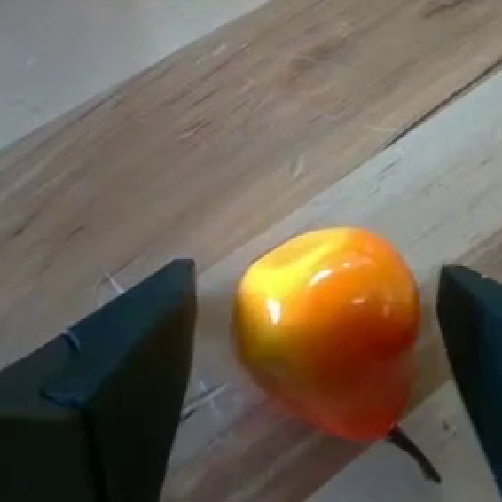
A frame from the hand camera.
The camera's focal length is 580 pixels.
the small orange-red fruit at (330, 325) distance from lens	9 centimeters
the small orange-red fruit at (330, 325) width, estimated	3 centimeters
